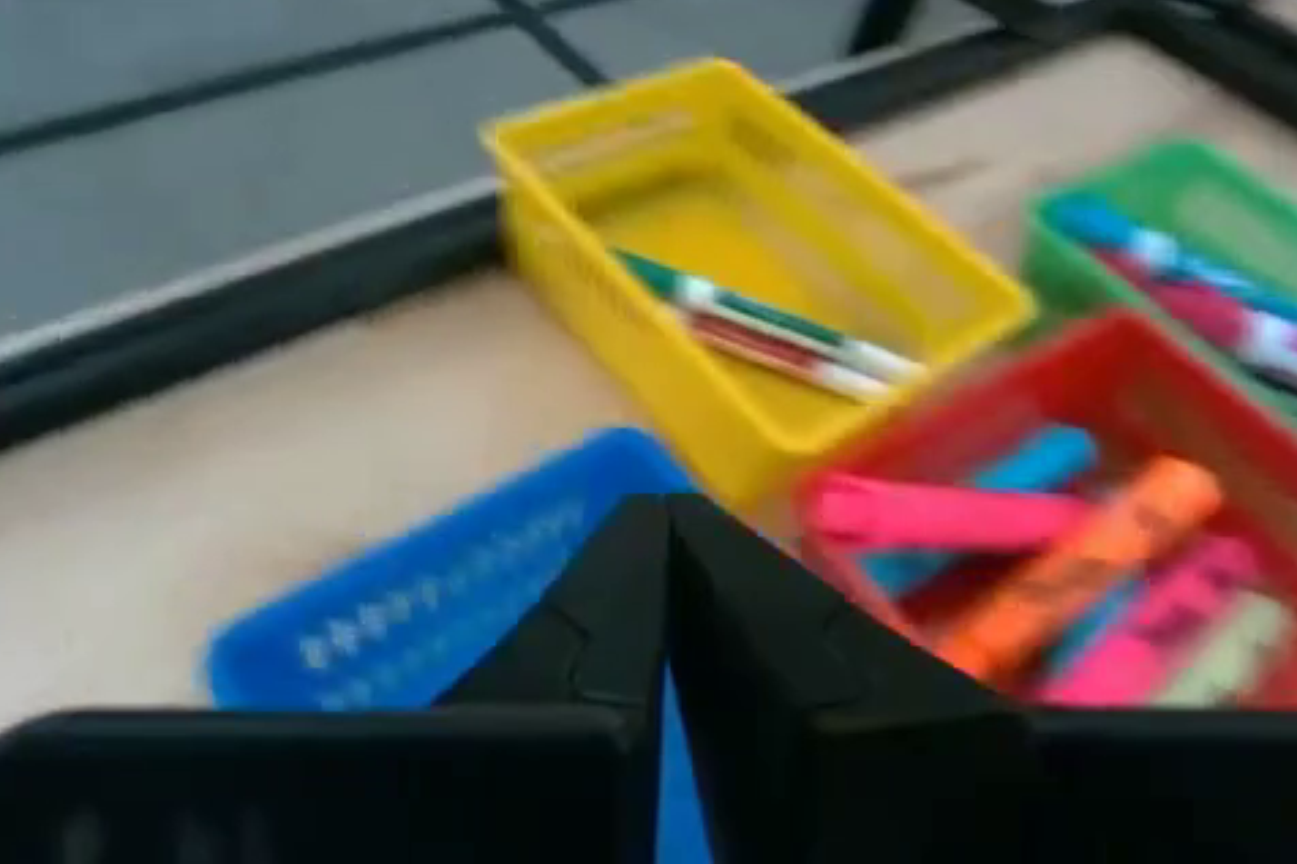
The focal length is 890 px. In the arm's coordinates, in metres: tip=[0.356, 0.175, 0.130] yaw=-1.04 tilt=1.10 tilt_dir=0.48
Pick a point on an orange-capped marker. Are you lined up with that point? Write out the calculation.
Orange-capped marker: pixel (1137, 527)
Where the gripper would land if lowered straight down: (574, 851)
Error right in the picture ≈ 0.156 m
Error up in the picture ≈ 0.079 m
Picture right, in the arm's axes = (cos(yaw), sin(yaw)) = (cos(-1.04), sin(-1.04)) = (0.506, -0.862)
Picture up, in the arm's axes = (-sin(yaw), cos(yaw)) = (0.862, 0.506)
Move = error right · picture right + error up · picture up = 0.156 · (0.506, -0.862) + 0.079 · (0.862, 0.506) = (0.147, -0.094) m
Goal = tip + move = (0.356, 0.175) + (0.147, -0.094) = (0.503, 0.081) m
Distance to move = √(0.147² + (-0.094)²) = 0.174 m
Lined up (within 0.02 m)? 0.174 ≥ 0.02, so no
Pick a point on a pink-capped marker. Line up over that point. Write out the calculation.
Pink-capped marker: pixel (1123, 669)
Where the gripper would land if lowered straight down: (574, 851)
Error right in the picture ≈ 0.131 m
Error up in the picture ≈ 0.034 m
Picture right, in the arm's axes = (cos(yaw), sin(yaw)) = (cos(-1.04), sin(-1.04)) = (0.506, -0.862)
Picture up, in the arm's axes = (-sin(yaw), cos(yaw)) = (0.862, 0.506)
Move = error right · picture right + error up · picture up = 0.131 · (0.506, -0.862) + 0.034 · (0.862, 0.506) = (0.096, -0.096) m
Goal = tip + move = (0.356, 0.175) + (0.096, -0.096) = (0.452, 0.079) m
Distance to move = √(0.096² + (-0.096)²) = 0.136 m
Lined up already (within 0.02 m)? 0.136 ≥ 0.02, so no
